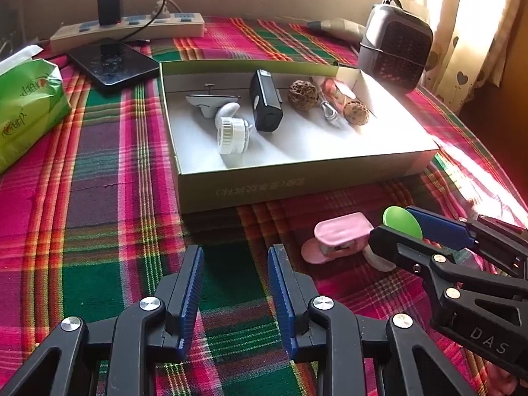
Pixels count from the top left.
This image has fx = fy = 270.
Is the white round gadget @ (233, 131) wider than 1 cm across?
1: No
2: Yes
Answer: 2
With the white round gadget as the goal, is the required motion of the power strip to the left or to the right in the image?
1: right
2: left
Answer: 1
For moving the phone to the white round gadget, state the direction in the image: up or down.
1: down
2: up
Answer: 1
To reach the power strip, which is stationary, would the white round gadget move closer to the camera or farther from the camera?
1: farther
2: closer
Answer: 1
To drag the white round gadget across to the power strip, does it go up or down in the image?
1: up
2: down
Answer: 1
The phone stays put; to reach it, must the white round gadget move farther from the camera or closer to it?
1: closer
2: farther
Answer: 2
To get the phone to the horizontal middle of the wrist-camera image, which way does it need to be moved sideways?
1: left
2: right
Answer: 2
